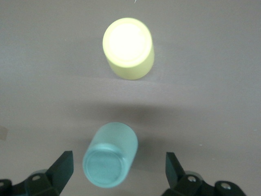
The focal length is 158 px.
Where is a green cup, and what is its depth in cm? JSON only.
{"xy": [110, 161], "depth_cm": 18.2}
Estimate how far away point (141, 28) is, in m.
0.175
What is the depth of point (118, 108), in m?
0.265
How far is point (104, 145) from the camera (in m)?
0.187
